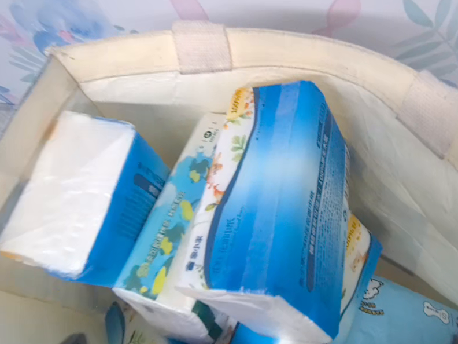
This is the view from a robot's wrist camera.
* **required jaw opening for the blue-and-white tissue pack seen at x=99, y=174:** 0.08 metres
* **range the upended tissue pack seen at x=265, y=263 to the blue-and-white tissue pack seen at x=99, y=174:** 0.12 metres
* **camera range to the upended tissue pack seen at x=265, y=263:** 0.19 metres
